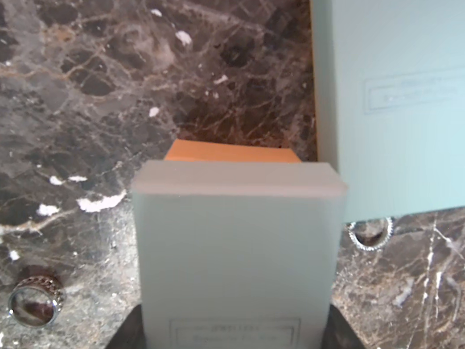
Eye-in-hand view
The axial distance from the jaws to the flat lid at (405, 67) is 2.7cm.
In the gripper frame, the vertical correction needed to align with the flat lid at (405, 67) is 6.7cm up.
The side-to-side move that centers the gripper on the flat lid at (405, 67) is 5.1cm to the right.
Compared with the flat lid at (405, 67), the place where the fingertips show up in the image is lower.
